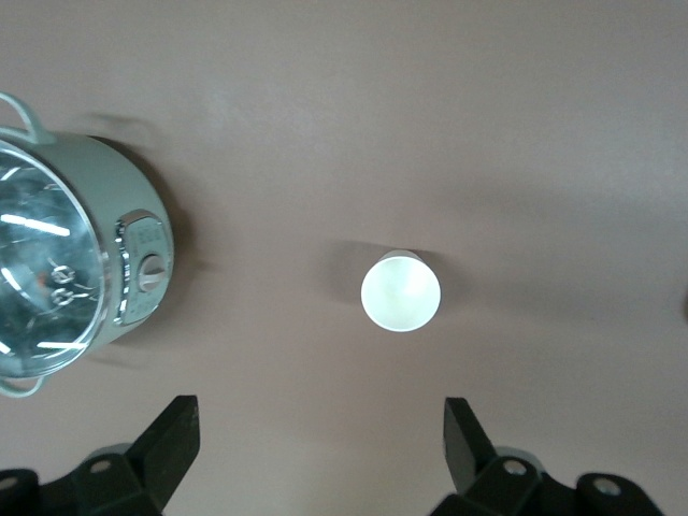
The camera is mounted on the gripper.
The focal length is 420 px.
Give me the depth of the pot seen at (65,274).
Answer:
18.2 inches
Which lies at a shorter distance from the camera: the spot at (113,427) or the spot at (177,122)?
Answer:
the spot at (177,122)
distance from the spot at (489,217) to the pot seen at (65,274)?
Answer:
18.8 inches
What is the distance between the camera and the spot at (583,153)?
Answer:
17.1 inches
I need to know: is the spot at (389,227) over 8.3 inches from the camera?
Answer:
yep
Does the spot at (343,253) lie beyond 40 inches of the camera?
Answer:
nope
How far back from the lens is the spot at (234,70)?
Answer:
17.9 inches
